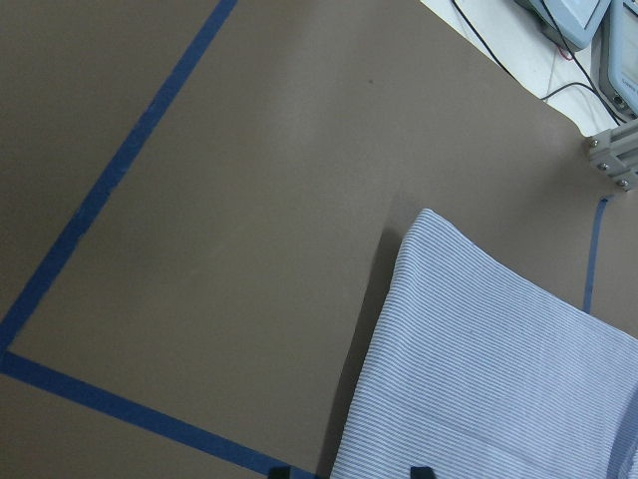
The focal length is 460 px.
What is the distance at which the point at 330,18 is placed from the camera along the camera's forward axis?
0.36m

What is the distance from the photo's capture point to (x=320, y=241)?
1.022 ft

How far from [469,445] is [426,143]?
0.754 feet

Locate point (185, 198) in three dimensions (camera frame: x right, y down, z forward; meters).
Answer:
(-0.079, -0.026, 0.276)

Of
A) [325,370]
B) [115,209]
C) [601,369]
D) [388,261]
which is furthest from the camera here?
[601,369]

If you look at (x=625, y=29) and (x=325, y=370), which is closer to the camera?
(x=325, y=370)

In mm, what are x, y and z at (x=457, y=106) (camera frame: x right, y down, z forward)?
(121, -120, 409)

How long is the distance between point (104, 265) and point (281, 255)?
10.3 cm

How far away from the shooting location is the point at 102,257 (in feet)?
0.81

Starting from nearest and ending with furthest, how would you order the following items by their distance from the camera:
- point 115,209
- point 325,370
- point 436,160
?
point 115,209 → point 325,370 → point 436,160

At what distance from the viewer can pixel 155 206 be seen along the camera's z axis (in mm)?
267

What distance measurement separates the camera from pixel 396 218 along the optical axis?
0.35 meters

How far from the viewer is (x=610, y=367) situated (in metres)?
0.41

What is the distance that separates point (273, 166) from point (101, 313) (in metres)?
0.14

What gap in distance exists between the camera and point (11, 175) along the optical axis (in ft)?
0.78

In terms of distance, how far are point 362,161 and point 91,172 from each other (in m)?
0.18

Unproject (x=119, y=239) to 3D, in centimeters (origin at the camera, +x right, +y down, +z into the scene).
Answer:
(-10.9, -0.2, 25.3)

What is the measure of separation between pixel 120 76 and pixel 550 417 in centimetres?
39.3

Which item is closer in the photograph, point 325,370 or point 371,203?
point 325,370

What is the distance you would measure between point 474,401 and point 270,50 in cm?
29.0

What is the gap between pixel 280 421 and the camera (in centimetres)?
27.0

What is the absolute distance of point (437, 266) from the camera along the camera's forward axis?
0.34 m

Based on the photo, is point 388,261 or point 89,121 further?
point 388,261
